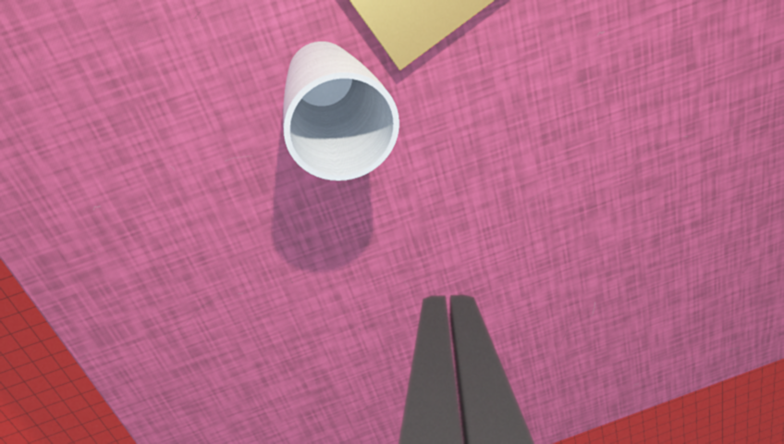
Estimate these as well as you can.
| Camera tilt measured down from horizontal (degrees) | 57 deg |
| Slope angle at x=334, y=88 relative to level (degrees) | 0 deg |
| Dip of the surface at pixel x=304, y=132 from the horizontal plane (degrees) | 84 deg |
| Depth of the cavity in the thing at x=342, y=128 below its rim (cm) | 7.9 centimeters |
